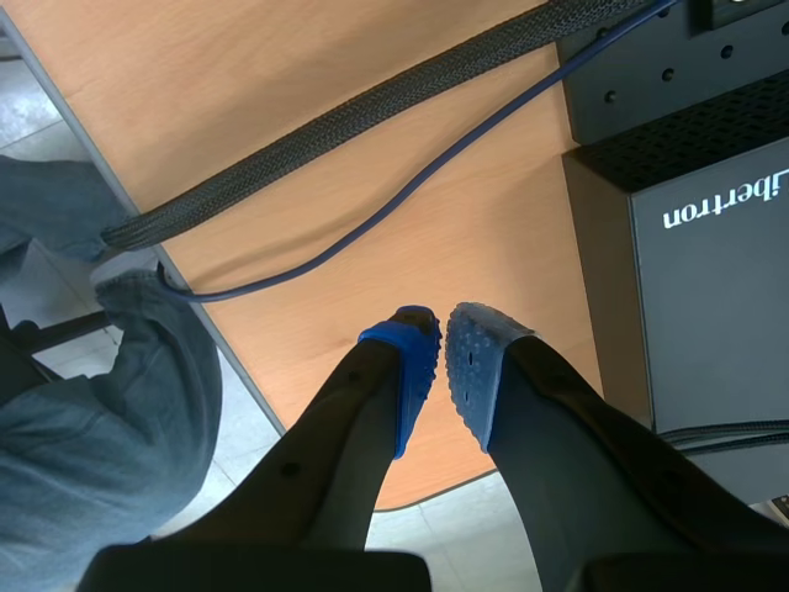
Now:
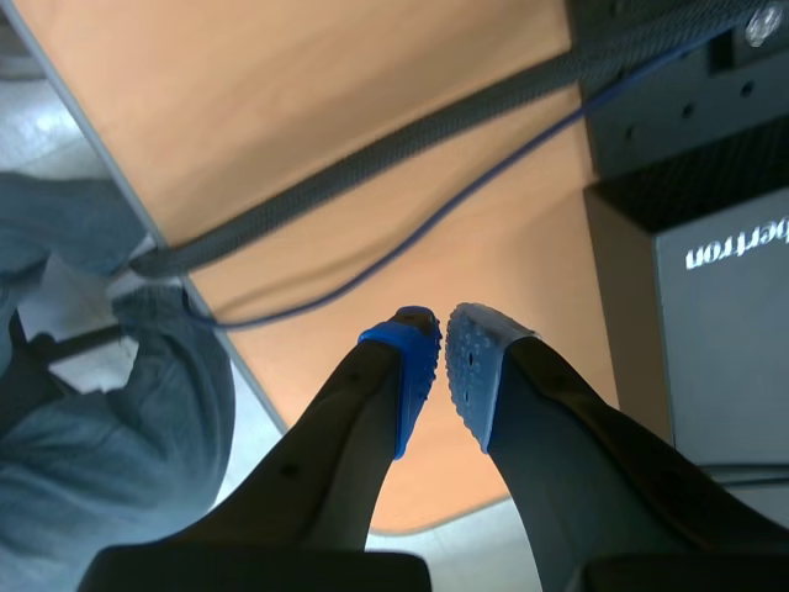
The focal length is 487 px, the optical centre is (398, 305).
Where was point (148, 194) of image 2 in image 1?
[118, 159]
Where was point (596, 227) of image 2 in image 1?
[575, 193]
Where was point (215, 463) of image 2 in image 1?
[201, 448]
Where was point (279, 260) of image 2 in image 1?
[255, 229]
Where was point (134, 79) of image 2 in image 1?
[99, 37]
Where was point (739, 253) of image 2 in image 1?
[716, 212]
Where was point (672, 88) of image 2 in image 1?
[651, 49]
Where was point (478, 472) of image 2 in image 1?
[462, 447]
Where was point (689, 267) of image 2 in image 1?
[667, 226]
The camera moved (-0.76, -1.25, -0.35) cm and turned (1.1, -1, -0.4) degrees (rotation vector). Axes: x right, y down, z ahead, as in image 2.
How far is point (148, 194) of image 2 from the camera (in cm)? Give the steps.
Match in image 1: (118, 159)
Lens distortion: small
With the camera's turn undone = (118, 159) rotated by (-1.1, 1, 0.4) degrees = (132, 169)
Parallax in y = 169 - 194 = -25 px
Pixels from centre = 169 - 305 = -136 px
Depth = (focal length * move down - pixels from centre * move ahead) / parallax = (487 * (-1.25) - (-136) * (-0.35)) / (-25) = (-608.75 - 47.6) / (-25) = -656.35 / (-25) = 26.3 cm
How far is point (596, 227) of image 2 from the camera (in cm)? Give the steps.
Match in image 1: (575, 193)
Lens distortion: small
With the camera's turn undone = (575, 193) rotated by (-1.1, 1, 0.4) degrees = (585, 203)
Parallax in y = 203 - 227 = -24 px
Pixels from centre = 203 - 305 = -102 px
Depth = (focal length * move down - pixels from centre * move ahead) / parallax = (487 * (-1.25) - (-102) * (-0.35)) / (-24) = (-608.75 - 35.7) / (-24) = -644.45 / (-24) = 26.9 cm
